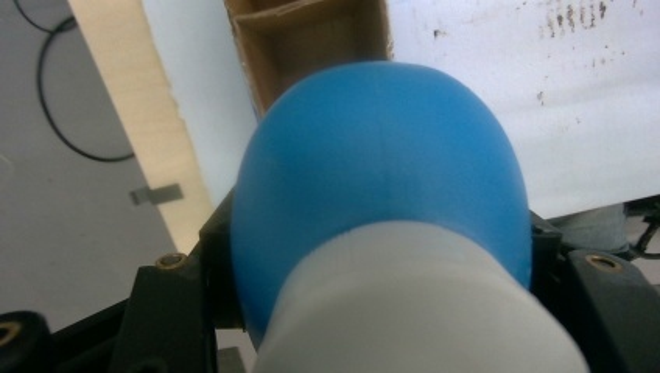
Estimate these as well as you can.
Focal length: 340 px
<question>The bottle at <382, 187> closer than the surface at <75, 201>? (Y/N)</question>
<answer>Y</answer>
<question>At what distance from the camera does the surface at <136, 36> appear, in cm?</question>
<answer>Its depth is about 37.7 cm.</answer>
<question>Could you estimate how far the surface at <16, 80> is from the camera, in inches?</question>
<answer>Roughly 40.1 in from the viewpoint.</answer>
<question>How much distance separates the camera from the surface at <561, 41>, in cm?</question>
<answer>The surface at <561, 41> sits about 37.0 cm away.</answer>
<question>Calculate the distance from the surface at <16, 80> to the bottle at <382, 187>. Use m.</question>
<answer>It comes to 1.386 m.</answer>
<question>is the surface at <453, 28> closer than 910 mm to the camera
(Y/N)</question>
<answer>Y</answer>
